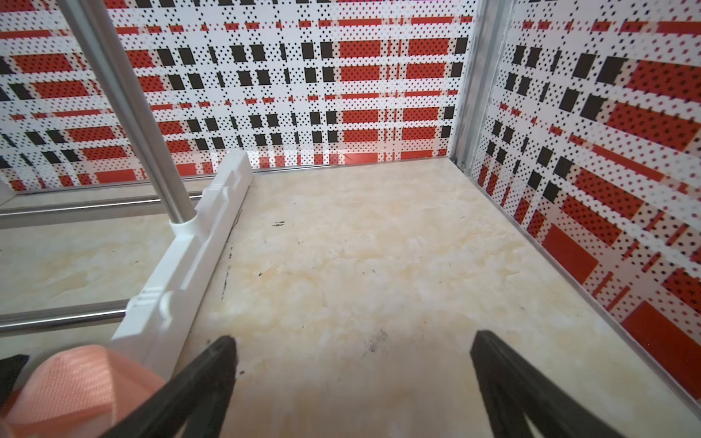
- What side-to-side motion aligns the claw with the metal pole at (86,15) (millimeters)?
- Estimate: 170 mm to the left.
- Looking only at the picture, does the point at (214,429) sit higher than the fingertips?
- No.
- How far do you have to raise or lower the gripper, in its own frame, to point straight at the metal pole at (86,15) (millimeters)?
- Move 124 mm up.
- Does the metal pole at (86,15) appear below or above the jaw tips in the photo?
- The metal pole at (86,15) appears above the jaw tips in the photo.
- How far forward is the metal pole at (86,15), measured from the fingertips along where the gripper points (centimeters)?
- Something like 12.6 cm.
